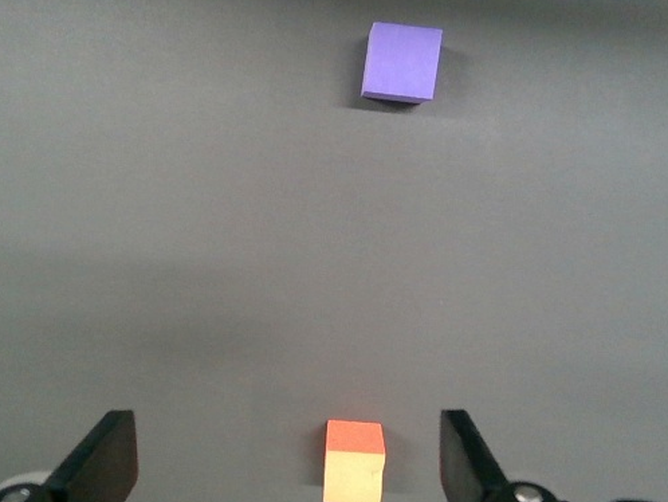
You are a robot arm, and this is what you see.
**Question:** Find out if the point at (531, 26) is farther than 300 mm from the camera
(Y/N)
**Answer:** Y

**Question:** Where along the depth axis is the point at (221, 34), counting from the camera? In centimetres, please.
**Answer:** about 51.1 cm

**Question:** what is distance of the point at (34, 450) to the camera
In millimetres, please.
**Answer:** about 596 mm

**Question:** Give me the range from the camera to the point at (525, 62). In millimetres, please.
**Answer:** about 519 mm

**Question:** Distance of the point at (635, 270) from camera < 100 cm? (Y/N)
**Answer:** Y

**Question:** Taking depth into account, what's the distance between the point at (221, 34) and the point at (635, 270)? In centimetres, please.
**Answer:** about 49.4 cm

